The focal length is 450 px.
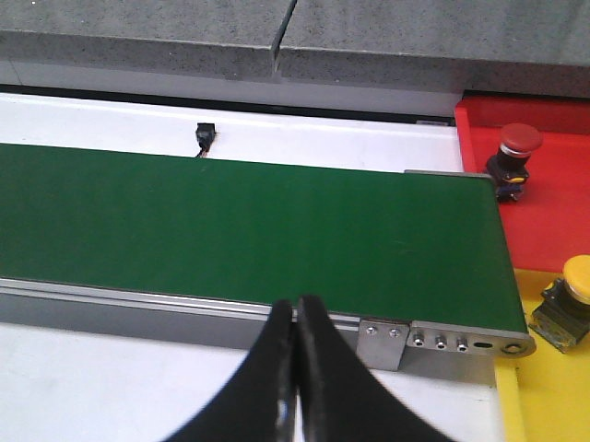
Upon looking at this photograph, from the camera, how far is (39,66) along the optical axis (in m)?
0.601

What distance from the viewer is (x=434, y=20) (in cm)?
55.1

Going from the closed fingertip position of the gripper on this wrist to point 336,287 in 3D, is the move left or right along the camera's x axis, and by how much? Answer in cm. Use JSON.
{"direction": "right", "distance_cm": 2.8}

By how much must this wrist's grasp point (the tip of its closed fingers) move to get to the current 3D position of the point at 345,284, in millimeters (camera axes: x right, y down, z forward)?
(35, 21, 210)

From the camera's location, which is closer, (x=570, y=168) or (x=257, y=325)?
(x=257, y=325)

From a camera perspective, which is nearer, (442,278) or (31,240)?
(442,278)

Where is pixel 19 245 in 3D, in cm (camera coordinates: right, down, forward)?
(-21.4, 2.8, 35.9)

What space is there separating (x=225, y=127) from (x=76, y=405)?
1.146ft

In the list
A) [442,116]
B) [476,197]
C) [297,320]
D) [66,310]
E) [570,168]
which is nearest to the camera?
[297,320]

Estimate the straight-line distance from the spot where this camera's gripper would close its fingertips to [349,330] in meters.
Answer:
0.210

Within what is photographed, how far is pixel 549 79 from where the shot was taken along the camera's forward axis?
0.490 metres

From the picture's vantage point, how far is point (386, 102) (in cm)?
56.0

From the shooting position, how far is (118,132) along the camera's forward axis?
57.1 cm

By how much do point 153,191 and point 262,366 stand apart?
0.339 m

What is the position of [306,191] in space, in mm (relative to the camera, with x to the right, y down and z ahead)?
(12, -16, 391)

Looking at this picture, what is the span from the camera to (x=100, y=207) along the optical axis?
0.385 m

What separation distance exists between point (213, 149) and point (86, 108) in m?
0.201

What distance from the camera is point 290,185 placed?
396 mm

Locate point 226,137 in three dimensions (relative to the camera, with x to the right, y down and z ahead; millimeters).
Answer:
(-81, -89, 558)

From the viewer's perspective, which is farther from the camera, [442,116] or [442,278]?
[442,116]

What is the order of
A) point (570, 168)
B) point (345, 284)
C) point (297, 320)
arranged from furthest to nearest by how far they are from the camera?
point (570, 168)
point (345, 284)
point (297, 320)

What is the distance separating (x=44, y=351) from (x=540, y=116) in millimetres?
562

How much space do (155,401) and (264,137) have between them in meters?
0.323

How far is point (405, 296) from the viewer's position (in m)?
0.318

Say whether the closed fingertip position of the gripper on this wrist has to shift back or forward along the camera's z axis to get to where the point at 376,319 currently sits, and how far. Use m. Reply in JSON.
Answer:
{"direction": "forward", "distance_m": 0.192}

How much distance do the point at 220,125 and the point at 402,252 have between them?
0.321 meters

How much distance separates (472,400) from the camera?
33.7 cm
